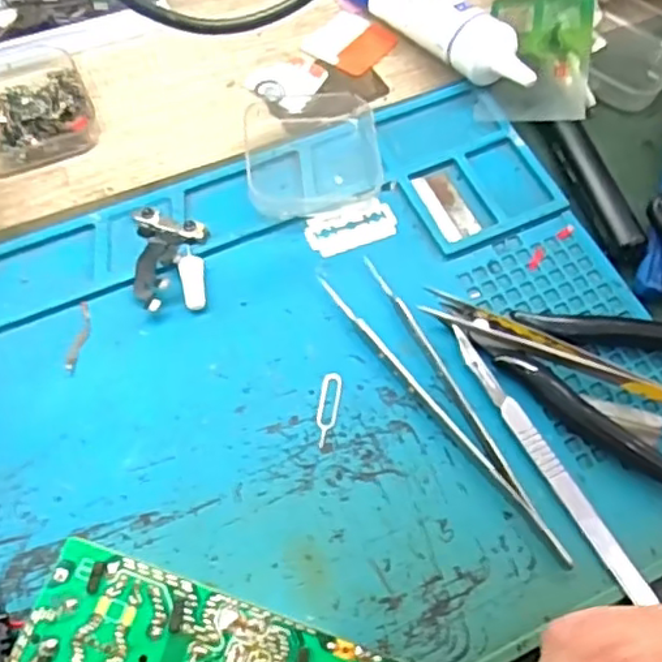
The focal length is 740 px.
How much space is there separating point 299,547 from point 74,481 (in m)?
0.09

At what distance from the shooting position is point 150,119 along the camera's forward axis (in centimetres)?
38.2

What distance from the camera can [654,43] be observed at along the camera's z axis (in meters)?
0.42

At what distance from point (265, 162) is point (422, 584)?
0.20m

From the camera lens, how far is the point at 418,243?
0.35 meters

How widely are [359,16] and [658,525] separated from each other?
0.999ft

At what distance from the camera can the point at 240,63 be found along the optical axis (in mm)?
401

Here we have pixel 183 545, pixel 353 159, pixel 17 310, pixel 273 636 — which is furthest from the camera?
pixel 353 159

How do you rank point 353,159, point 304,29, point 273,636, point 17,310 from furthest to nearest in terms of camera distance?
point 304,29 > point 353,159 > point 17,310 > point 273,636

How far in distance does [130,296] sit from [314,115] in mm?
137

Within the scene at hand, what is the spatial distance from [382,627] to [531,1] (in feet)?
1.08

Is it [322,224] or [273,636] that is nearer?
[273,636]

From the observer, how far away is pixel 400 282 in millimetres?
335

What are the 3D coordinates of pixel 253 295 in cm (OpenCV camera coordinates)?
(-3.5, -1.6, 33.2)

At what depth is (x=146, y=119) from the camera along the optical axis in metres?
0.38

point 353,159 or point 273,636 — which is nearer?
point 273,636

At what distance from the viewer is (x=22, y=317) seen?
0.32 m

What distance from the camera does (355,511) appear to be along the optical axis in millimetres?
291

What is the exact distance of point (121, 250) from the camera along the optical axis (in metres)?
0.34

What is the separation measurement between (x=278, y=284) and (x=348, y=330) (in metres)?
0.04

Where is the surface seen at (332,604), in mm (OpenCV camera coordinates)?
(1, 102, 273)

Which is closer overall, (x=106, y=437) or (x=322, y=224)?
(x=106, y=437)

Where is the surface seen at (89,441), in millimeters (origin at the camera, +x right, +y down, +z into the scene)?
(-97, 44, 294)
